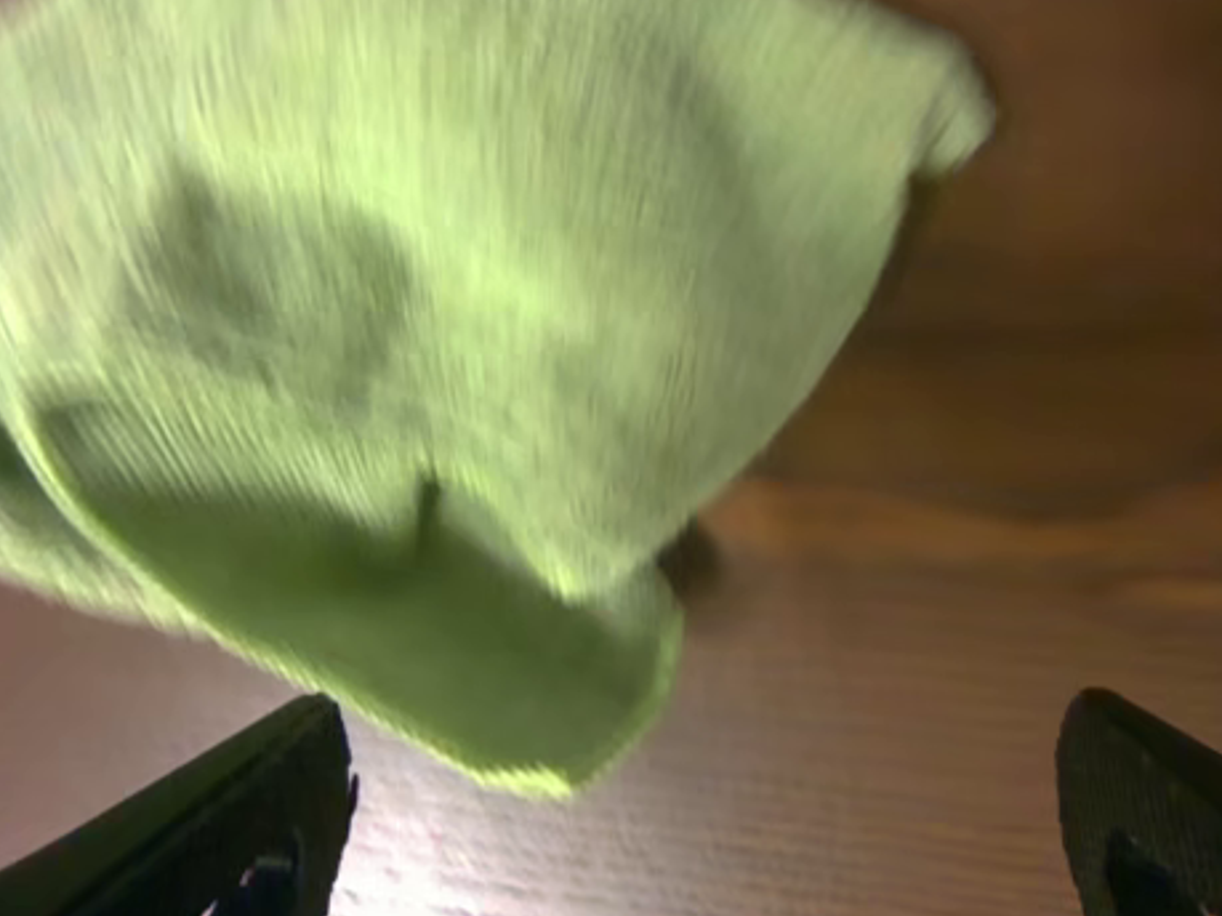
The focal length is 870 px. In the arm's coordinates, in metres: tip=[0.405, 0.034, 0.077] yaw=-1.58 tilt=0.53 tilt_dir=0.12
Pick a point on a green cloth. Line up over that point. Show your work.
Green cloth: pixel (363, 262)
Going straight down, the gripper lands at: (721, 651)
Offset right in the image ~ -0.063 m
Offset up in the image ~ 0.072 m
Image right, in the arm's axes = (cos(yaw), sin(yaw)) = (cos(-1.58), sin(-1.58)) = (-0.009, -1.000)
Image up, in the arm's axes = (-sin(yaw), cos(yaw)) = (1.000, -0.009)
Move = offset right * image right + offset up * image up = -0.063 * (-0.009, -1.000) + 0.072 * (1.000, -0.009) = (0.073, 0.062) m
Target = tip + move = (0.405, 0.034) + (0.073, 0.062) = (0.478, 0.096) m
Length of the move = sqrt(0.073**2 + 0.062**2) = 0.096 m
Already lined up (within 0.02 m)? 0.096 >= 0.02, so no
